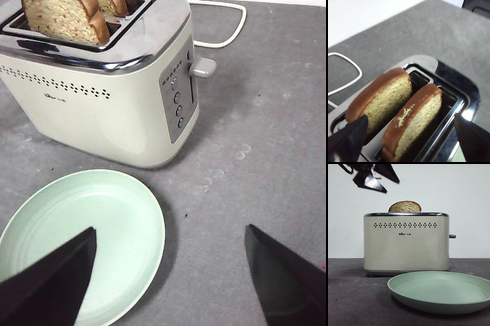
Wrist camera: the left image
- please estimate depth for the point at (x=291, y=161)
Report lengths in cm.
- Roughly 40 cm from the viewpoint.
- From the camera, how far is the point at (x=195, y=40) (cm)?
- About 61 cm.
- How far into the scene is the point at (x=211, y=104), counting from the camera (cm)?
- Looks like 49 cm.
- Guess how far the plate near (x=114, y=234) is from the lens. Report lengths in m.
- Looks like 0.38 m.
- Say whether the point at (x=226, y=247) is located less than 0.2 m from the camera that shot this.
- Nope.
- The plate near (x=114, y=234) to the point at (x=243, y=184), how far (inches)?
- 7 in
